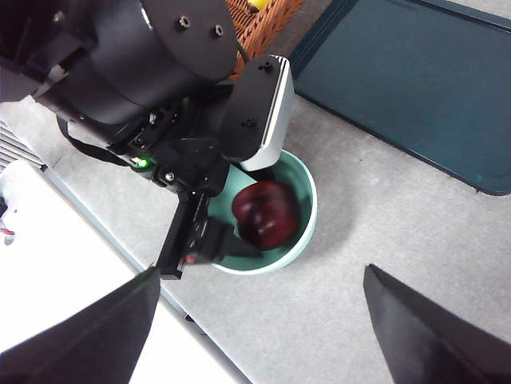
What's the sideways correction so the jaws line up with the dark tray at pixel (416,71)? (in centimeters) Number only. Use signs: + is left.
-15.6
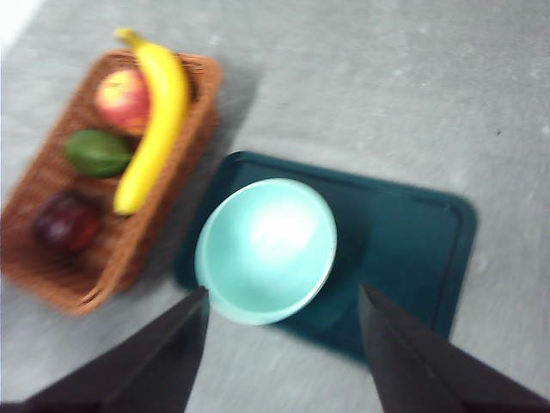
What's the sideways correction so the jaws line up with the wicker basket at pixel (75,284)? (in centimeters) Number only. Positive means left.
21.1
